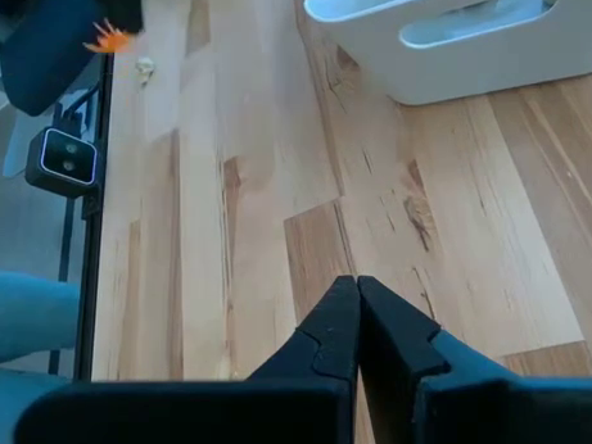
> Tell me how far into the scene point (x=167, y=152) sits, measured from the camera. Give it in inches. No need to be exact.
14
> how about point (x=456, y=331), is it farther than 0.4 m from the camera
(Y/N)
N
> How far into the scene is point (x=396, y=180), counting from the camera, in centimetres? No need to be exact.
23
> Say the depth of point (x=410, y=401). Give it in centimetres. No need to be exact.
6
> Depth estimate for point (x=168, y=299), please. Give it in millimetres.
296
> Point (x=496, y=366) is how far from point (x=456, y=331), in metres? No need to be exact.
0.13
